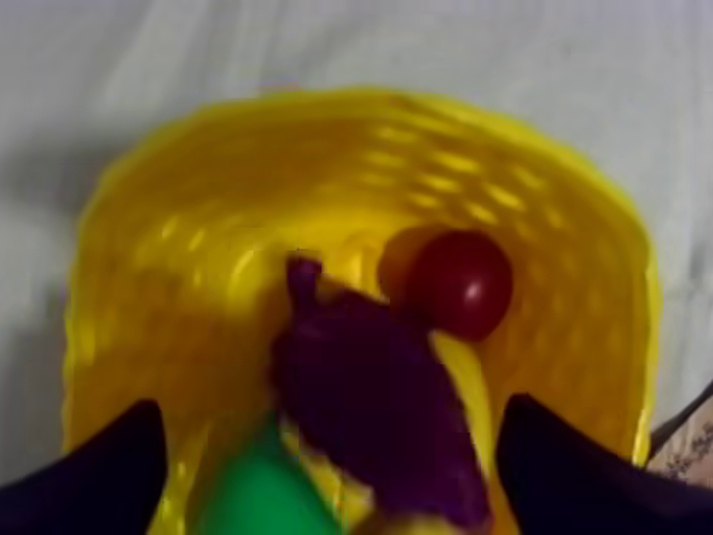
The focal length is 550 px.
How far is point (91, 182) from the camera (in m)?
0.280
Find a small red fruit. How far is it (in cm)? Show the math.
Pixel: (461, 282)
Opposite edges: (414, 257), (507, 307)
Apparent span = sqrt((507 - 414)^2 + (307 - 257)^2) = 106 px
Actual span ≈ 4.8 cm
Distance = focal length * actual span / apparent span = 550 * 4.8 / 106 = 24.9 cm
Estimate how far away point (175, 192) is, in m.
0.194
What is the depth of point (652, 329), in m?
0.162
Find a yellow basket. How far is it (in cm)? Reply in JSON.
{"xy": [201, 214], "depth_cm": 21.6}
